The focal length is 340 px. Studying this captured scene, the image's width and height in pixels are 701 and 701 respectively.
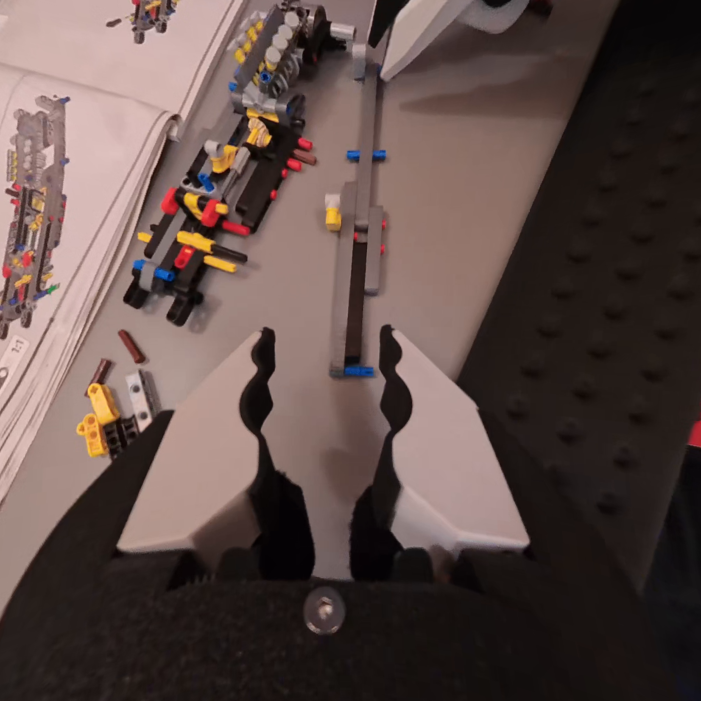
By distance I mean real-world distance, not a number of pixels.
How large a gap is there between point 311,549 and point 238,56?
27.6cm

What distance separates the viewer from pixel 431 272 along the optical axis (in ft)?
0.67

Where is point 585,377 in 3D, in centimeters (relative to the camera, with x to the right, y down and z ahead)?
(10.8, 1.3, 16.5)

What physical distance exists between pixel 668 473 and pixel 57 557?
0.21 m

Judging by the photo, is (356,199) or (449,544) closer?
(449,544)

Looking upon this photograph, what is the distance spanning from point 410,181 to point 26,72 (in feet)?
0.86

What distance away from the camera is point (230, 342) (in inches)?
7.71

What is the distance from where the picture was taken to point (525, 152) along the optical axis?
0.22m

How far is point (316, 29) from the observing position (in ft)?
0.74

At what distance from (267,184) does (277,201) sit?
1.1 centimetres

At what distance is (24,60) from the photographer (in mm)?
250

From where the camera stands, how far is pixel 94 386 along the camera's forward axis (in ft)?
0.60

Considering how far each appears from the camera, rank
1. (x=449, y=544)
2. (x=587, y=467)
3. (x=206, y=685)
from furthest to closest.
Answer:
(x=587, y=467) → (x=449, y=544) → (x=206, y=685)

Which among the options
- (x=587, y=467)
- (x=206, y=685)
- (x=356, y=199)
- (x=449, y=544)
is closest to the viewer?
(x=206, y=685)

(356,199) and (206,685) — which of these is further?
(356,199)

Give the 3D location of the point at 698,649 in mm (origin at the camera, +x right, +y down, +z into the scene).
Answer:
(213, 184, 212)

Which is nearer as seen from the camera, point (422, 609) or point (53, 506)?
point (422, 609)

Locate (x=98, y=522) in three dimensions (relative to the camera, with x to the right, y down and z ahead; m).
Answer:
(-0.048, 0.033, 0.060)

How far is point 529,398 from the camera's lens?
16.3 cm

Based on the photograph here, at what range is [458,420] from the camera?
0.299ft

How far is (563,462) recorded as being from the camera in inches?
6.09

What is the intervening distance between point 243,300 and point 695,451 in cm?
28.3

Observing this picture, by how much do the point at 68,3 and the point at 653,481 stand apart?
482mm
